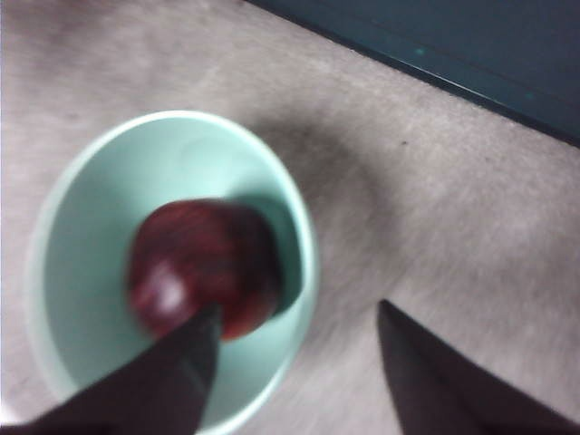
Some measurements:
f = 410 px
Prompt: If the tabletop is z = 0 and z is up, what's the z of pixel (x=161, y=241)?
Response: It's 5.8 cm up.

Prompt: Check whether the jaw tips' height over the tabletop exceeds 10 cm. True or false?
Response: False

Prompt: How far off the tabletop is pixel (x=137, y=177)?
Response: Its height is 3.8 cm.

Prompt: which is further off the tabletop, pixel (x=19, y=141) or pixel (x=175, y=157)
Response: Pixel (x=175, y=157) is higher.

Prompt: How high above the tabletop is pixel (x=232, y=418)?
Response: Its height is 5.4 cm.

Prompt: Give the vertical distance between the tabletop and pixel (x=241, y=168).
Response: It's 2.4 cm up.

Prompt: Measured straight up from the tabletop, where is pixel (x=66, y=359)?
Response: Its height is 4.9 cm.

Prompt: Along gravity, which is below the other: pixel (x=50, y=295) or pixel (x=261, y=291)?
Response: Pixel (x=261, y=291) is lower.

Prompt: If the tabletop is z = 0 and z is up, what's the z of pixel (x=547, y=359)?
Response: It's 0.0 cm up.

